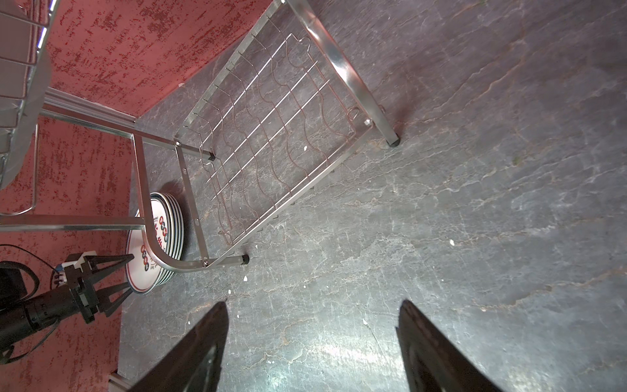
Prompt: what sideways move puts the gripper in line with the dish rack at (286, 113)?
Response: Measured sideways from the fingers, the position of the dish rack at (286, 113) is 0.045 meters left.

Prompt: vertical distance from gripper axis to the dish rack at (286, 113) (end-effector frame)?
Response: In the gripper frame, the vertical correction needed to align with the dish rack at (286, 113) is 0.030 meters up.

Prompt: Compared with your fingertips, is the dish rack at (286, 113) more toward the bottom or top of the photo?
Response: The dish rack at (286, 113) is nearer the top of the photo than the fingertips.

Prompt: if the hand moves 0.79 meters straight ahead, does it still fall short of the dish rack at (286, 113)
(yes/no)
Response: No

